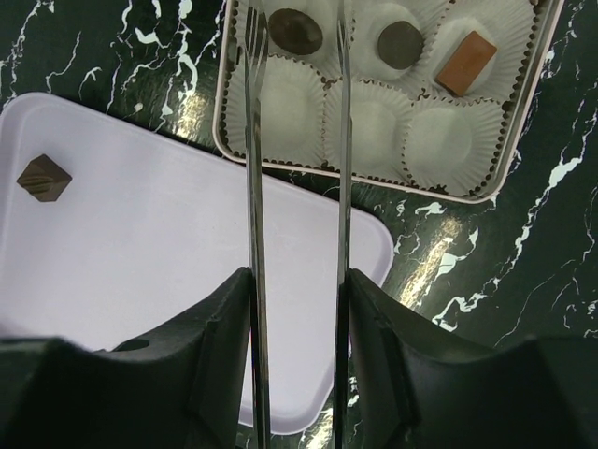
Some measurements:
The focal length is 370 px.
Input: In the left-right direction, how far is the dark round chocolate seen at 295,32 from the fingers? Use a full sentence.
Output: Measured left/right from the fingertips, the dark round chocolate seen at 295,32 sits 0.2 cm to the left.
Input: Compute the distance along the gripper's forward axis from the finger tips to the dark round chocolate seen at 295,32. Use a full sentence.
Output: Along the gripper's pointing direction, the dark round chocolate seen at 295,32 lies ahead of the fingertips by 16.2 cm.
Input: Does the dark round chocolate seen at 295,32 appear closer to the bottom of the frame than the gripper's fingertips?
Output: No.
